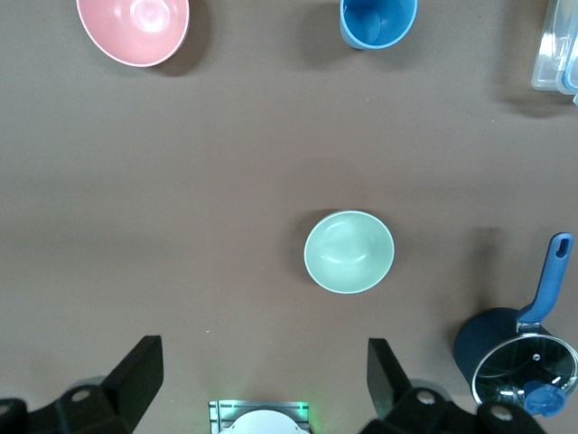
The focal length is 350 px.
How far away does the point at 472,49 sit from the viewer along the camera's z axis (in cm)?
48.3

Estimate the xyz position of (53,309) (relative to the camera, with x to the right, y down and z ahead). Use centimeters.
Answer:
(-42.4, 16.3, 61.7)

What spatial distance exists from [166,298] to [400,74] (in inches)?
20.51

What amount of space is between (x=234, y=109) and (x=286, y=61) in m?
0.101

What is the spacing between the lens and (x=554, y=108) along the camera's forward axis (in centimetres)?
50.7

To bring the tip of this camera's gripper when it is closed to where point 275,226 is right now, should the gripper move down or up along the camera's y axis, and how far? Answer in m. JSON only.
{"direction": "up", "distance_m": 0.047}

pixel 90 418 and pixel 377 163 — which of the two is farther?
pixel 377 163

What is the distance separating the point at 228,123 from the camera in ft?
1.692

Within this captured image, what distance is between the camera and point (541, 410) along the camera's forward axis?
1.692 ft

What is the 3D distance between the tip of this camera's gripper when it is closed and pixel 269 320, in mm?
476

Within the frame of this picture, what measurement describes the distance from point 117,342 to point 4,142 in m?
0.380

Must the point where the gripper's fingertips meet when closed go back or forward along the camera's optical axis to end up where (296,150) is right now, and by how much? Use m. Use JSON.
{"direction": "forward", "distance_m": 0.364}

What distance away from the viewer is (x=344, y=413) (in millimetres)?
692

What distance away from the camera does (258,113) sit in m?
0.511

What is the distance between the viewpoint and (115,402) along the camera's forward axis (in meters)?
0.112

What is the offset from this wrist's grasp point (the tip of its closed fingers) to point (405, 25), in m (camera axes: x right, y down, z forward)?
(0.141, -0.279, 0.230)

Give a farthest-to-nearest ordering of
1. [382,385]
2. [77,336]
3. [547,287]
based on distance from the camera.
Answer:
1. [77,336]
2. [547,287]
3. [382,385]

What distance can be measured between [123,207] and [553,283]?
652mm

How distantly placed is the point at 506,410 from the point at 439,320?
0.581 metres

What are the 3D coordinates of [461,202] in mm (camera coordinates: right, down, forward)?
(271, -26, 552)

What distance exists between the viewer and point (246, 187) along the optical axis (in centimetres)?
54.7

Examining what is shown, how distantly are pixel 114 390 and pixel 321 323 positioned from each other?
21.29 inches

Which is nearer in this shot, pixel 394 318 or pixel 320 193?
pixel 320 193

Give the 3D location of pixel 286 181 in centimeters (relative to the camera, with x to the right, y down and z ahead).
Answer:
(-0.7, -5.8, 54.3)

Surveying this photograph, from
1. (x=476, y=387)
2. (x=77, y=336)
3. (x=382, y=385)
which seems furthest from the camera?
(x=77, y=336)

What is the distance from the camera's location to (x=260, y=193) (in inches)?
21.64

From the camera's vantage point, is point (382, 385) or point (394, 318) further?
point (394, 318)
